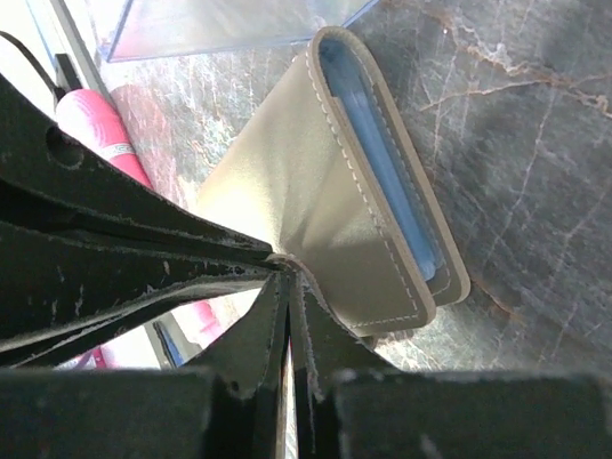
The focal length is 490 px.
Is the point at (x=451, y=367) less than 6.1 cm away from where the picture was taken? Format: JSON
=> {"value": false}
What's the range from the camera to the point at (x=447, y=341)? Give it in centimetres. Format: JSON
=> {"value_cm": 13.1}
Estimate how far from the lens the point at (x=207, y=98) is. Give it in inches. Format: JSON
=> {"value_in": 8.5}
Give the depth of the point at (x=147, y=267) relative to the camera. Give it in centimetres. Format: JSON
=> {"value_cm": 10.5}
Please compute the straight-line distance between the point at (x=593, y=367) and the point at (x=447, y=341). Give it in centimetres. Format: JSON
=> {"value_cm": 3.8}
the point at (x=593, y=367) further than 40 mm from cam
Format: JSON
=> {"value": true}
